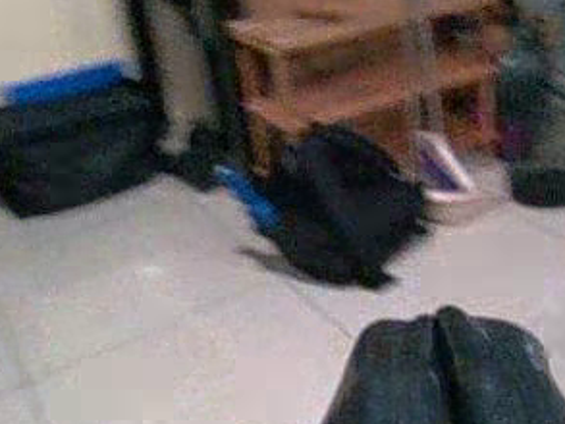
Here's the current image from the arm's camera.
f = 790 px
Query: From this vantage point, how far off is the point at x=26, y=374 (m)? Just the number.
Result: 1.406
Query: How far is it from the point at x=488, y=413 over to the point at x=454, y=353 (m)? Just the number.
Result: 0.011
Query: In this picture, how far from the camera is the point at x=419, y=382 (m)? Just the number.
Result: 0.075
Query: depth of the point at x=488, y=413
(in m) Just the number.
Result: 0.067
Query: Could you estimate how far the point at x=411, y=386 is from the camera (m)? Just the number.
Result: 0.074
